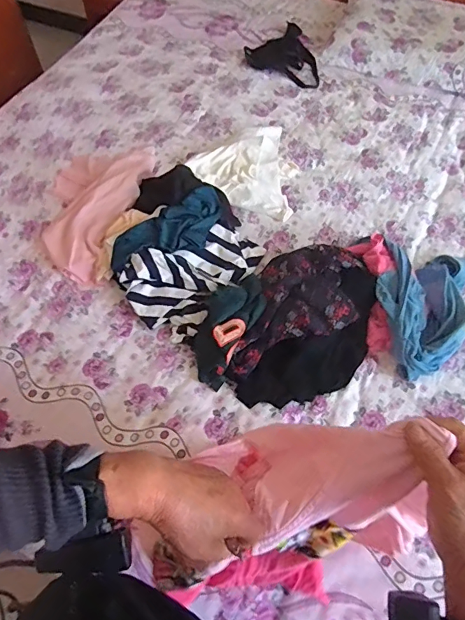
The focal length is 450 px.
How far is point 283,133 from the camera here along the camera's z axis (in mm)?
1427

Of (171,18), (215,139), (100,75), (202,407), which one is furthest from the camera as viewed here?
(171,18)

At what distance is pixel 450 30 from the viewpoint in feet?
5.203

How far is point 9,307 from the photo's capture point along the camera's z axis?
107.9 cm

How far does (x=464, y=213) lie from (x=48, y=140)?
1.254 m

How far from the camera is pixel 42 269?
113.7 cm

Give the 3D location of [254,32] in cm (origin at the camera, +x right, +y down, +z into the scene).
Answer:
(8.6, -108.2, 176.9)

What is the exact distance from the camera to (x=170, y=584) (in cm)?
58.2

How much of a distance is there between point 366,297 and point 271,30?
1.328 meters

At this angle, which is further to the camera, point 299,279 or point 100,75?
point 100,75

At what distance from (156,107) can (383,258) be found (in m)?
0.931

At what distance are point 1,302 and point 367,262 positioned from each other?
0.875 metres

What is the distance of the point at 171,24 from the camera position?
177.4cm

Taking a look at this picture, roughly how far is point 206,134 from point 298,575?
121.6 centimetres

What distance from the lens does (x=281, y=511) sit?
42.4 cm

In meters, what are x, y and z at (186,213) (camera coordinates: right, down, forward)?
(-0.111, -0.232, 1.089)

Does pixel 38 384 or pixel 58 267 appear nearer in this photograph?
pixel 38 384

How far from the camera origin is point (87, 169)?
1.349 meters

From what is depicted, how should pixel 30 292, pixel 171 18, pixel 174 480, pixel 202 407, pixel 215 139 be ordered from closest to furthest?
pixel 174 480, pixel 202 407, pixel 30 292, pixel 215 139, pixel 171 18

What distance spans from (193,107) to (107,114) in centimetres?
28.7

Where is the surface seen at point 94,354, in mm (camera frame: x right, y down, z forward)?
(-304, 98, 1001)

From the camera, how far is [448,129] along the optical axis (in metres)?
1.438

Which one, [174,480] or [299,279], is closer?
[174,480]
